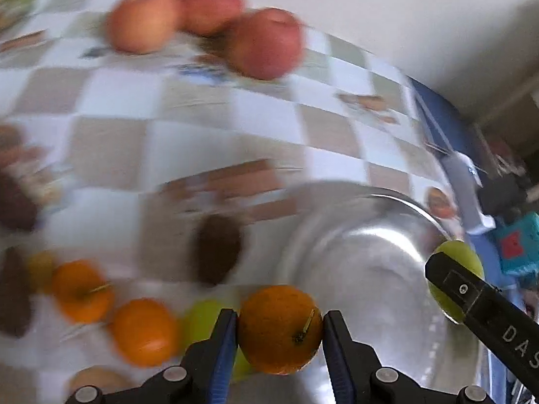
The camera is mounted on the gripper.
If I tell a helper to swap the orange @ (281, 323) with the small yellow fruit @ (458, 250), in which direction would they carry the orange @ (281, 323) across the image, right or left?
right
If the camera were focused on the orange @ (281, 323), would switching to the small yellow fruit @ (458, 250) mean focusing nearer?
no
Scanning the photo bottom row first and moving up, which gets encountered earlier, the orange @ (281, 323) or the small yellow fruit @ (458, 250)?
the orange
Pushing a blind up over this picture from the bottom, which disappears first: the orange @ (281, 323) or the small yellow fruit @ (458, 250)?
the orange
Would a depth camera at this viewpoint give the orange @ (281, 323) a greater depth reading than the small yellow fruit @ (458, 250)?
no
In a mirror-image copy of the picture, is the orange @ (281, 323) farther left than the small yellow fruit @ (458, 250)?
no
